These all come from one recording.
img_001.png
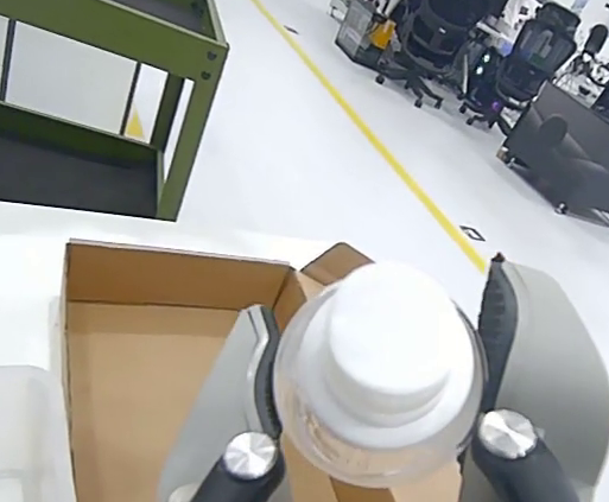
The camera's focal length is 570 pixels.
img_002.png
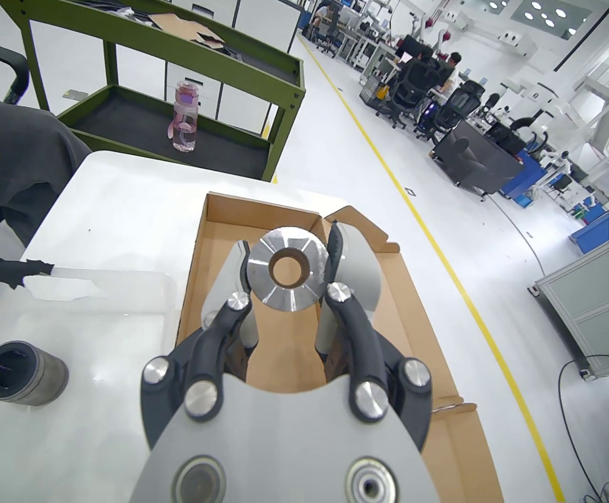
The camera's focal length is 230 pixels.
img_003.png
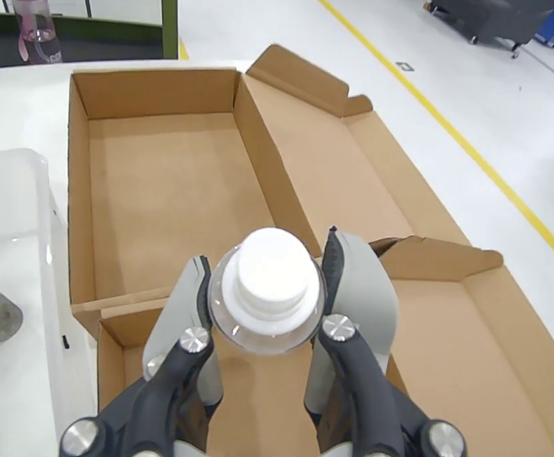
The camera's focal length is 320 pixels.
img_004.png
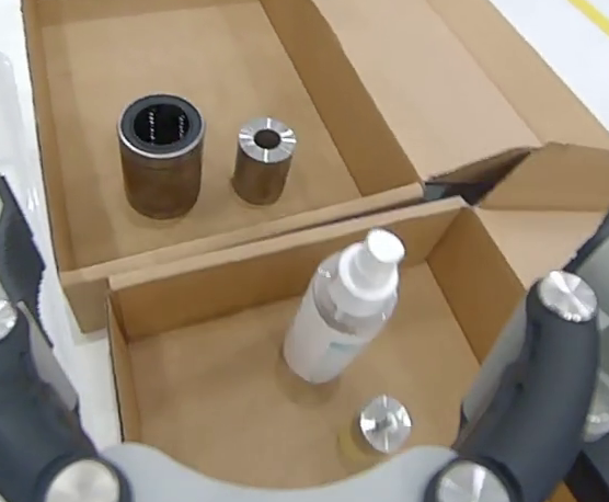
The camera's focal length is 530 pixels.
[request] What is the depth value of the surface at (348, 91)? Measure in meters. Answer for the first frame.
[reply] 3.79 m
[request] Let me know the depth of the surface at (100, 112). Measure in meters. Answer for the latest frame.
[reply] 0.39 m
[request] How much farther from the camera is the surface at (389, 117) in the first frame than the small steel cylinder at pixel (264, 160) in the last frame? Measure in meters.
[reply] 3.38 m
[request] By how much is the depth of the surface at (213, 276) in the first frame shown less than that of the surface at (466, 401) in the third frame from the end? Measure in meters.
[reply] 0.52 m
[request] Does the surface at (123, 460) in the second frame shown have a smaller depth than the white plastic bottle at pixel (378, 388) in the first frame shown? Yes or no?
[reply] no
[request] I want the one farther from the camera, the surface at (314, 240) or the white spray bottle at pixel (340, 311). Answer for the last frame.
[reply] the surface at (314, 240)
